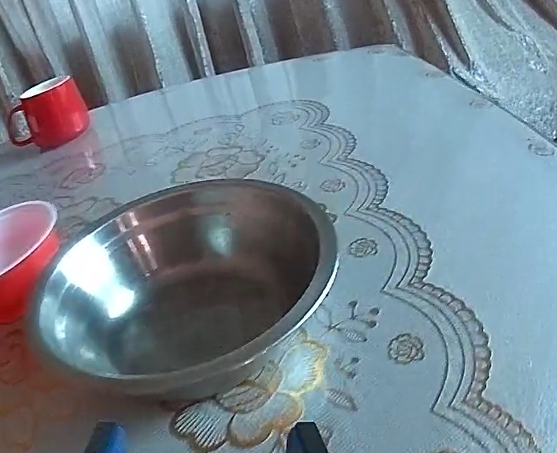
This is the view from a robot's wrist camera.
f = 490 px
Q1. Give me the direct distance from the point at 476,428 to the point at 212,31. [inches] Round it. Answer in JSON.
A1. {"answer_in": 69}

Q2. Tell me the distance from the viewpoint to the point at 90,235. [inches] Round it. Answer in JSON.
A2. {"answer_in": 11}

Q3. Distance to the point at 64,322 exceeds distance to the point at 86,383 by how much, in inches? Round it. Answer in JSON.
A3. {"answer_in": 2}

Q4. Between the point at 545,164 and the point at 359,365, how far is it, in inches? Round it. Answer in JSON.
A4. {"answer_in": 11}

Q5. The point at 359,365 vs the point at 476,428: is the first one farther from the camera? Answer in JSON.
A5. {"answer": true}

Q6. Camera distance of the point at 545,164, in inches? Round it. Answer in JSON.
A6. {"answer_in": 15}

Q7. Estimate the distance between the camera and the point at 212,31. [inches] Round it. Answer in JSON.
A7. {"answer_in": 67}

